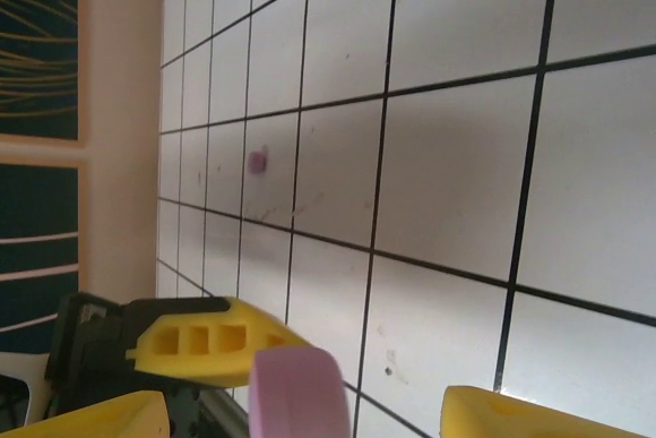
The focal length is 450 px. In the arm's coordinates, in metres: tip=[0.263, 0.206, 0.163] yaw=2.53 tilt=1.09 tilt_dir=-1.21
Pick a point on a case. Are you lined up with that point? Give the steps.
Case: at (296, 418)
Where the gripper would land if lowered straight down: (630, 341)
Error right in the picture ≈ -0.023 m
Error up in the picture ≈ -0.009 m
Picture right, in the arm's axes = (cos(yaw), sin(yaw)) = (cos(2.53), sin(2.53)) = (-0.819, 0.574)
Picture up, in the arm's axes = (-sin(yaw), cos(yaw)) = (-0.574, -0.819)
Move = error right · picture right + error up · picture up = -0.023 · (-0.819, 0.574) + (-0.009) · (-0.574, -0.819) = (0.024, -0.006) m
Target = tip + move = (0.263, 0.206) + (0.024, -0.006) = (0.287, 0.200) m
Length of the move = √(0.024² + (-0.006)²) = 0.025 m
Lined up (within 0.02 m)? 0.025 ≥ 0.02, so no
